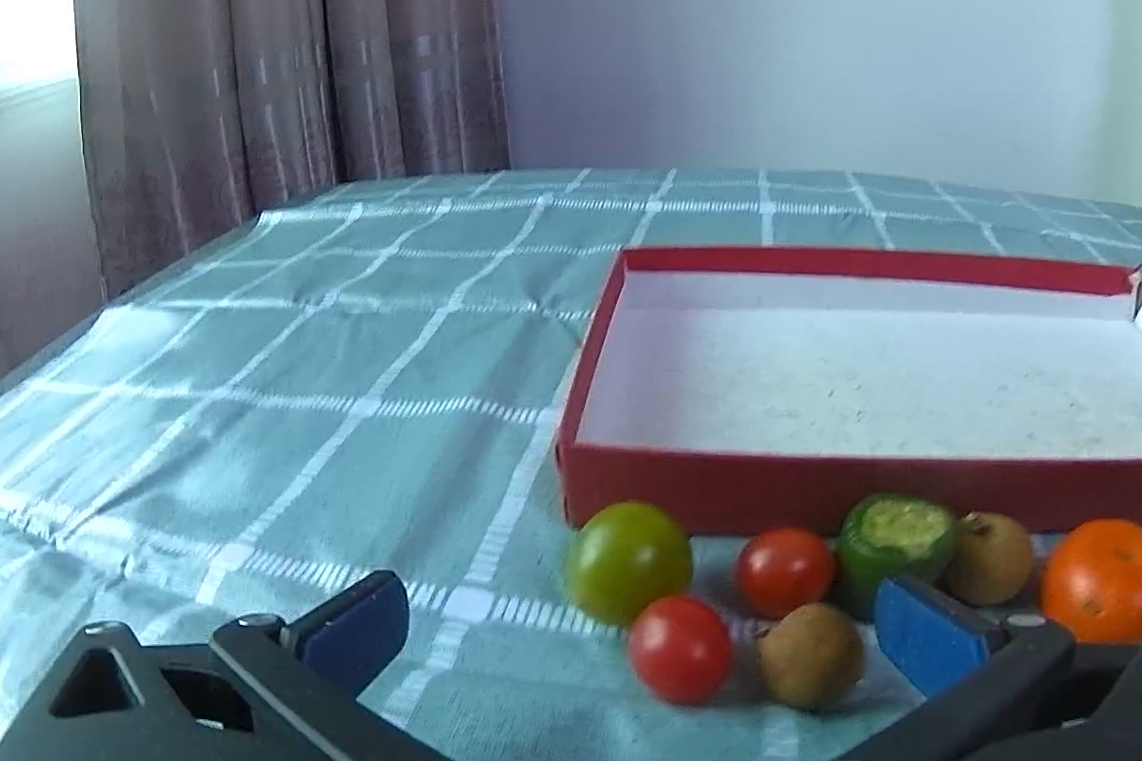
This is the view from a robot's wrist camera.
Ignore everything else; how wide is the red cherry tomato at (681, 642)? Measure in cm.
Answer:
About 2.7 centimetres
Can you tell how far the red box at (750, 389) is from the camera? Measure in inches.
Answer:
About 11.9 inches
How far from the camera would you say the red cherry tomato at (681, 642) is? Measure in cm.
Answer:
About 16.5 centimetres
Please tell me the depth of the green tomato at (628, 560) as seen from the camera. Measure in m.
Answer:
About 0.182 metres
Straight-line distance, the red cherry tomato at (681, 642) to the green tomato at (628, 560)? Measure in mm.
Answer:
About 27 millimetres
